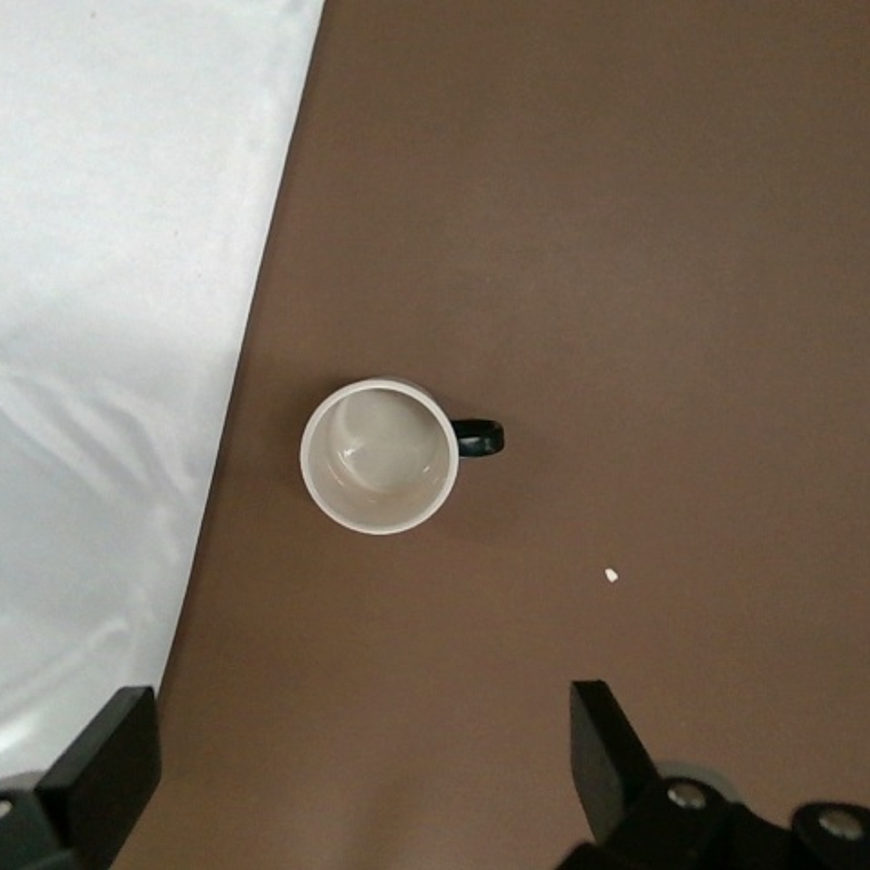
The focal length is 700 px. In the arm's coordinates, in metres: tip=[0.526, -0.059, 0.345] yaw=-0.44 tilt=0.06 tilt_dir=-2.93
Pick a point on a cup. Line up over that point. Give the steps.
Cup: pixel (381, 452)
Going straight down, the gripper lands at: (414, 448)
Gap right in the image: about -0.023 m
Gap up in the image: about -0.002 m
Image right, in the arm's axes = (cos(yaw), sin(yaw)) = (cos(-0.44), sin(-0.44)) = (0.905, -0.426)
Image up, in the arm's axes = (-sin(yaw), cos(yaw)) = (0.426, 0.905)
Move = gap right * image right + gap up * image up = -0.023 * (0.905, -0.426) + (-0.002) * (0.426, 0.905) = (-0.022, 0.008) m
New position = tip + move = (0.526, -0.059) + (-0.022, 0.008) = (0.504, -0.051) m
Distance to move = sqrt((-0.022)^2 + 0.008^2) = 0.023 m
Lined up before moving (within 0.02 m)? 0.023 >= 0.02, so no
